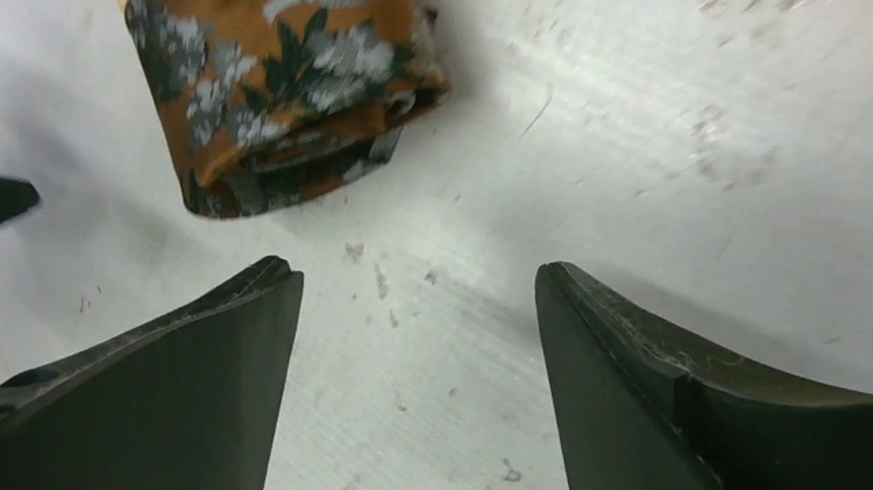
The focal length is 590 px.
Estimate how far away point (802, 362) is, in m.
0.16
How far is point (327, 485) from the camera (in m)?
0.23
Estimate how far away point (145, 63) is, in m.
0.19
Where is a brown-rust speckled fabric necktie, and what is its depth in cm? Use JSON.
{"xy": [277, 21], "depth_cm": 16.9}
